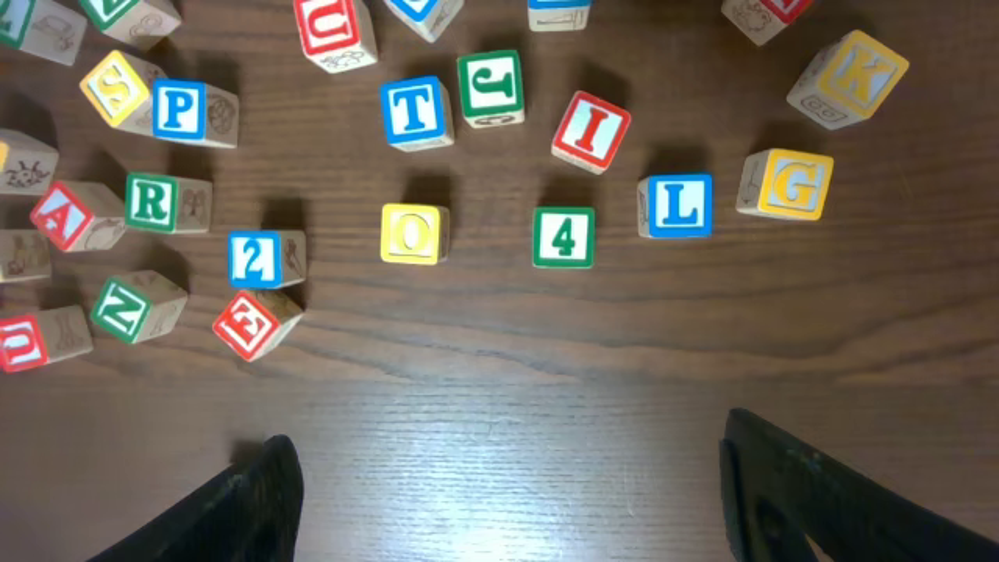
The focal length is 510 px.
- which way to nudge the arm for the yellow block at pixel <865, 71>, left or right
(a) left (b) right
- b
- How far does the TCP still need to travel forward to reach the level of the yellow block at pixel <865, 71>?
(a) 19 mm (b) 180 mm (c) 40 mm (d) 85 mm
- b
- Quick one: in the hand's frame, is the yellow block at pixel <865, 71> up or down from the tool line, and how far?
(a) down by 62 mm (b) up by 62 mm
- b
